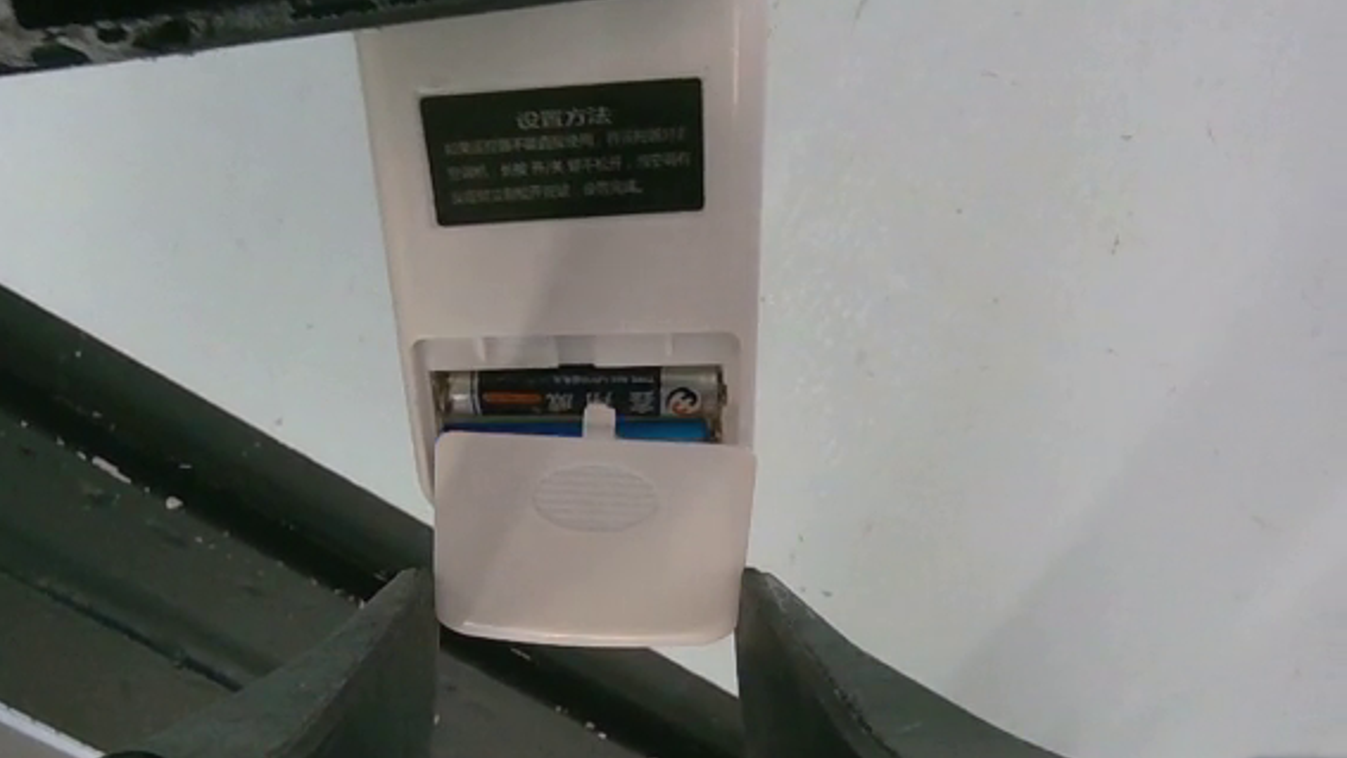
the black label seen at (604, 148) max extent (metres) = 0.04
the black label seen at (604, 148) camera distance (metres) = 0.12
